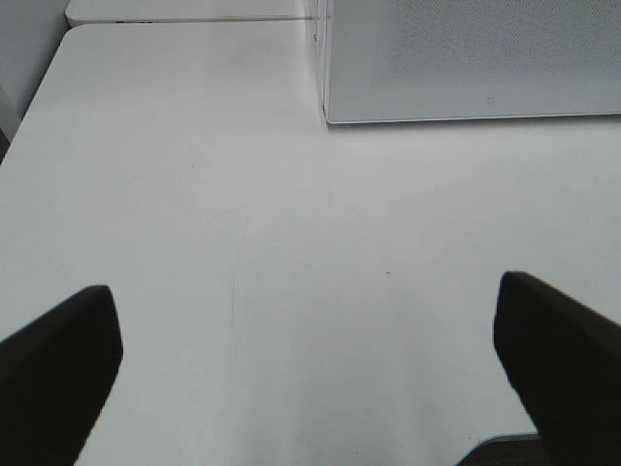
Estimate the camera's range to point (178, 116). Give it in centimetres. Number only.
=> 55.6
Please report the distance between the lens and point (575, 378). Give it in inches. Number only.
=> 3.6
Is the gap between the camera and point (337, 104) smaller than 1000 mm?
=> Yes.
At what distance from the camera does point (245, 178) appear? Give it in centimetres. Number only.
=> 49.3
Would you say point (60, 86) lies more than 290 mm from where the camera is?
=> Yes.
